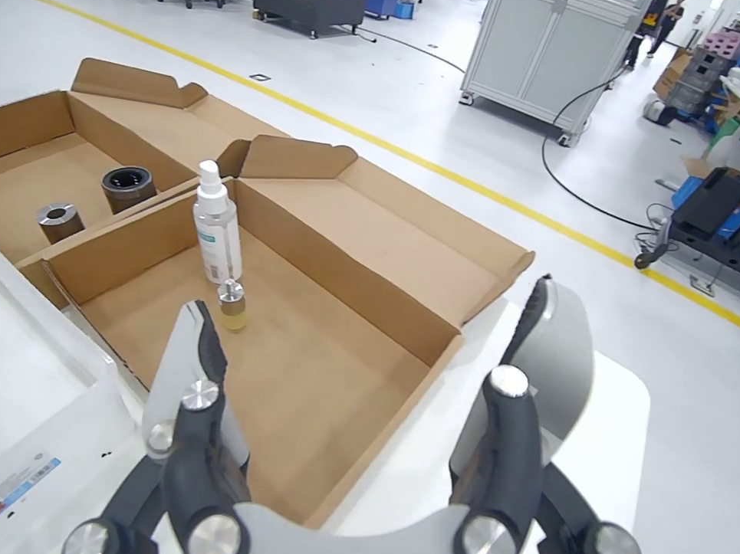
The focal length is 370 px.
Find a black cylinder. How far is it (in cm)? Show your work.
Pixel: (127, 188)
Opposite edges: (106, 196), (151, 175)
Size in pixels = √((151 − 106)² + (196 − 175)²) = 50 px
Real size ≈ 5.0 cm
Distance = focal length × real size ÷ size in pixels = 370 × 5.0 ÷ 50 = 37.0 cm
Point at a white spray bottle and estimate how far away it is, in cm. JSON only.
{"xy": [216, 232], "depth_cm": 35.2}
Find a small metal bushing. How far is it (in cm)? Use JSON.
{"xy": [58, 220], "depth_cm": 36.6}
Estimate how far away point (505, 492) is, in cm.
6.8
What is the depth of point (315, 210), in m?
0.442
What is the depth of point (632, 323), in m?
1.366
